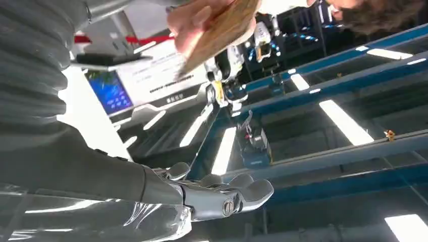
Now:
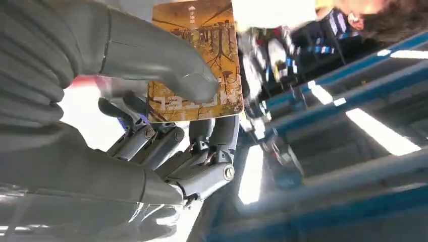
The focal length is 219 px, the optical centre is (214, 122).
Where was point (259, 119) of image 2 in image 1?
[237, 100]
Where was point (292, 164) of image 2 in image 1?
[262, 146]
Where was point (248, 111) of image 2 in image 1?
[226, 92]
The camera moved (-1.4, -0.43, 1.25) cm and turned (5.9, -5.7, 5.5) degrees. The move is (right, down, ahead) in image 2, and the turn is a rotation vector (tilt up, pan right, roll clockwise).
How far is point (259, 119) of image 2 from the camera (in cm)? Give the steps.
In image 1: (237, 100)
Lens distortion: small
With the camera's turn undone = (237, 100) rotated by (-5.9, 5.7, -5.5) degrees = (258, 119)
Shift in x = 258 - 259 = -1 px, too small to triangulate
Depth ≈ 220.1 cm
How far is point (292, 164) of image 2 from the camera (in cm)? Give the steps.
In image 1: (262, 146)
Lens distortion: small
With the camera's turn undone = (262, 146) rotated by (-5.9, 5.7, -5.5) degrees = (290, 164)
Shift in x = 290 - 292 = -2 px, too small to triangulate
Depth ≈ 211.7 cm
